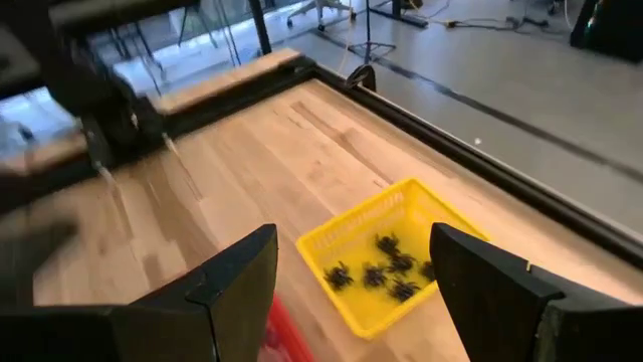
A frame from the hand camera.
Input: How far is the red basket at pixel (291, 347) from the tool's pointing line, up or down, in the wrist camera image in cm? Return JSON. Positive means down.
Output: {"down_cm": 18.3}
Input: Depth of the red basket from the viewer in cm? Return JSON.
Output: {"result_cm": 28.6}
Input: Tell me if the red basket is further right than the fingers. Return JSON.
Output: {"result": false}
